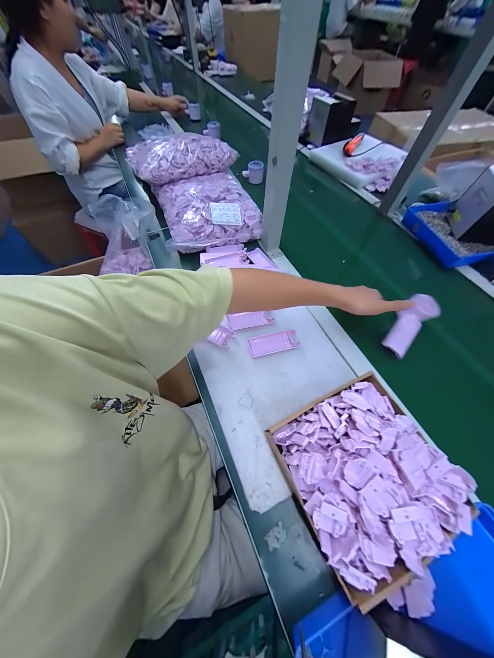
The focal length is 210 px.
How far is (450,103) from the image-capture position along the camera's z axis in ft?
1.534

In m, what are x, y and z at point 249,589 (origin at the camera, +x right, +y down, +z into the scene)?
(0.006, 0.510, 0.411)

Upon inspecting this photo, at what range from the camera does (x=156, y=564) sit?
1.037 ft

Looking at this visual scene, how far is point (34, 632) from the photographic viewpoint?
0.132 m

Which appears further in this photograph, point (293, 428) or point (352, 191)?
point (352, 191)

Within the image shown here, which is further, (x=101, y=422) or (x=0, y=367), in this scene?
(x=101, y=422)

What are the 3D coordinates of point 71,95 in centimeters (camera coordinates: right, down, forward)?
(-61.1, -81.5, 73.5)

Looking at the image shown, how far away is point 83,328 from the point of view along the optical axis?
18.6 centimetres

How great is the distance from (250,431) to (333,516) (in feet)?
0.523

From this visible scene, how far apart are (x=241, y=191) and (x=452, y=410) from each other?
0.760m

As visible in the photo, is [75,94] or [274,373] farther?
[75,94]

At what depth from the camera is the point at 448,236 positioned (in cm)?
61.9

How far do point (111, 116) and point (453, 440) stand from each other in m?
1.800

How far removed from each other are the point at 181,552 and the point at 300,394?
32.3 centimetres

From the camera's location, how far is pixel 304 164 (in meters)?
0.923

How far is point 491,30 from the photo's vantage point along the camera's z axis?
0.384 m

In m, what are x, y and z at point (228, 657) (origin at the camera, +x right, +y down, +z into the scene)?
(-0.030, 0.532, 0.341)

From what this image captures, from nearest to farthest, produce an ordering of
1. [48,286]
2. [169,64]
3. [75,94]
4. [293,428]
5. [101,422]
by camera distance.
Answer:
1. [48,286]
2. [101,422]
3. [293,428]
4. [75,94]
5. [169,64]

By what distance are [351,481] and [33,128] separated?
1.283 meters

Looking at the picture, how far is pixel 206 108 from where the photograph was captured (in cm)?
150.0

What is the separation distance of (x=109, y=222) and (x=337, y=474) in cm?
82.4

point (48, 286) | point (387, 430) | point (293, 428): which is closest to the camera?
point (48, 286)

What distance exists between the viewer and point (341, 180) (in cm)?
79.3
